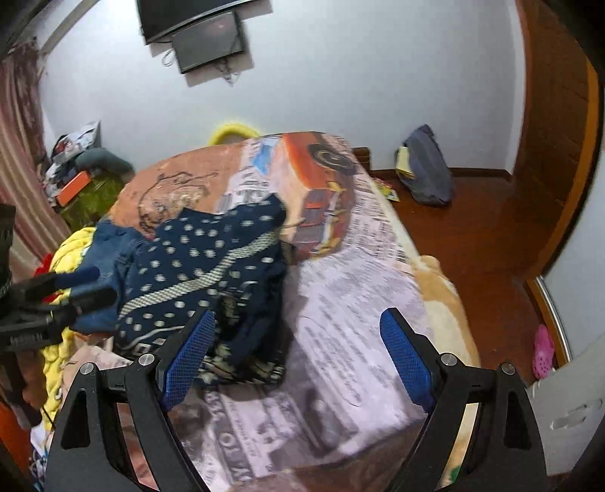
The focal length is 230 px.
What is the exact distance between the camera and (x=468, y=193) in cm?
123.2

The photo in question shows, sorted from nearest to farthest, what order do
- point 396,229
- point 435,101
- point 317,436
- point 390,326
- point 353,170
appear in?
1. point 390,326
2. point 317,436
3. point 396,229
4. point 353,170
5. point 435,101

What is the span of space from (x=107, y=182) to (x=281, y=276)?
1.761 meters

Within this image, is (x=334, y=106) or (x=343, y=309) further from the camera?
(x=334, y=106)

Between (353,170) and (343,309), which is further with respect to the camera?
(353,170)

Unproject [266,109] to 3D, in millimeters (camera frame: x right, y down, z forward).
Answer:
(-167, -810, 1165)

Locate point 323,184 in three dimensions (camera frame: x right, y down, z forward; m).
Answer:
(0.065, -0.155, 0.536)

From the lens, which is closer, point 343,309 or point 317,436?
point 317,436

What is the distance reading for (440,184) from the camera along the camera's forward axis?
44.03 inches

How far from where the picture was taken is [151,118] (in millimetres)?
1134

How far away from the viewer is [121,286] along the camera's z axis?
0.319 m

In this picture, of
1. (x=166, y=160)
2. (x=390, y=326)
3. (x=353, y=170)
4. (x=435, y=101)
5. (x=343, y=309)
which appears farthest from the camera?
(x=435, y=101)

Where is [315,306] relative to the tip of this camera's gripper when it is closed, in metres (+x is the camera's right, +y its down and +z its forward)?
(0.024, 0.035, 0.162)

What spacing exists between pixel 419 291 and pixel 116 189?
194.0 centimetres

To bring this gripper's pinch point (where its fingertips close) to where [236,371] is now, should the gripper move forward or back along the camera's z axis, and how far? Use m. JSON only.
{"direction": "forward", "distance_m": 0.074}

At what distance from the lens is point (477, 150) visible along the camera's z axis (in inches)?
47.64

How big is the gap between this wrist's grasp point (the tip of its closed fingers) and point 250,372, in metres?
0.127

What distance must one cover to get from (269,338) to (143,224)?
0.543 m

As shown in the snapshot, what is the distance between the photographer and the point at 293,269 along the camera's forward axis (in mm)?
342

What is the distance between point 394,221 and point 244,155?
46.2cm

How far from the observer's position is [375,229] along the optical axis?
16.19 inches

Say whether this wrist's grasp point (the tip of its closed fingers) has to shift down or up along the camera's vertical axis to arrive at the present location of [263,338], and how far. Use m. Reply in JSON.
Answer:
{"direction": "down", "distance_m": 0.053}

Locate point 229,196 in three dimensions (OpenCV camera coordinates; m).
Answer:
(-0.148, -0.120, 0.500)

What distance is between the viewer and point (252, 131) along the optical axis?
124.6 centimetres

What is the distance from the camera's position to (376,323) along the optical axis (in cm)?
25.2

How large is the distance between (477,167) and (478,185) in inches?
6.48

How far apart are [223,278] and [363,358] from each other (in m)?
0.176
